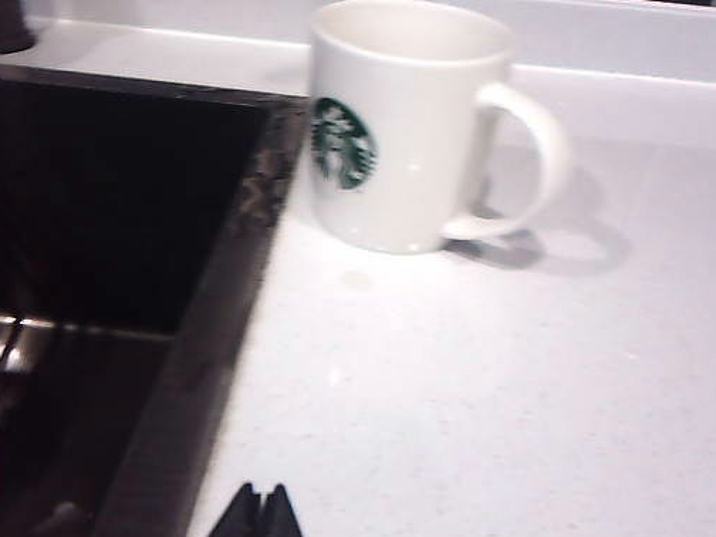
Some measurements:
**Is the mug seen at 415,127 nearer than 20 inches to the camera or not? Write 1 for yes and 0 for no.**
1

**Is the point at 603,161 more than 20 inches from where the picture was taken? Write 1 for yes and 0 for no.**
0

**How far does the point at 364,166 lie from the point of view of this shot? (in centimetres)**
26.7 centimetres

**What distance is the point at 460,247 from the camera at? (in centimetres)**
30.4 centimetres

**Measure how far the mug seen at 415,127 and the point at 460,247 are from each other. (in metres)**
0.073 metres

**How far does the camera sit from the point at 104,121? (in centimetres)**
41.5 centimetres

